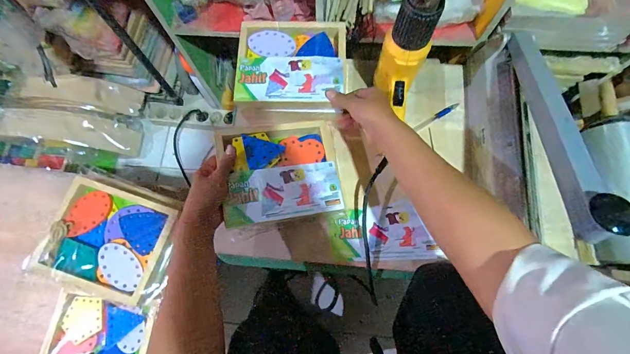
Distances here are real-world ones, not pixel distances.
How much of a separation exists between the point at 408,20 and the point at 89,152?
0.920m

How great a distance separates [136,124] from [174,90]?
14.9 cm

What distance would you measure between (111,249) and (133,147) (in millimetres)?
517

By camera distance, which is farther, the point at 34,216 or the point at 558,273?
the point at 34,216

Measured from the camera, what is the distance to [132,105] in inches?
34.71

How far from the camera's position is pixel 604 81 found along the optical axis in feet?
2.033

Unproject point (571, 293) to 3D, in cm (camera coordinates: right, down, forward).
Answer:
(18.9, 8.6, 22.5)

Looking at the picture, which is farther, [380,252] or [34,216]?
[34,216]

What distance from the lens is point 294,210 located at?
46.0 cm

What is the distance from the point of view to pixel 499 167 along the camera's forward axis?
478 mm

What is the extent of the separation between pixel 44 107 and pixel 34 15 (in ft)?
0.750

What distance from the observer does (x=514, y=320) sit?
248 mm

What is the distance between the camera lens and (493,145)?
0.493 meters

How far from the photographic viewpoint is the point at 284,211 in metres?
0.458

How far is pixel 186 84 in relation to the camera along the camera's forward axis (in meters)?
0.945

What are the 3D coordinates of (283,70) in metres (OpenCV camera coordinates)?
(-0.052, -0.177, 0.505)

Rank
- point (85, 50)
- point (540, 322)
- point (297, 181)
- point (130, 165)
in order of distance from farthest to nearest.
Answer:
point (130, 165), point (85, 50), point (297, 181), point (540, 322)

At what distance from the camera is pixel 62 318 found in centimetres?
56.0

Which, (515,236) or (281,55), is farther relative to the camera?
(281,55)

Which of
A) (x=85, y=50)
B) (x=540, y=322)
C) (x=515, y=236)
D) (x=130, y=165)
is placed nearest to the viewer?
(x=540, y=322)

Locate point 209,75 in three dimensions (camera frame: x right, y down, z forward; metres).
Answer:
(-0.271, -0.261, 0.784)

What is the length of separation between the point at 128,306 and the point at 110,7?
0.704 meters

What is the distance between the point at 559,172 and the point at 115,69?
1014mm
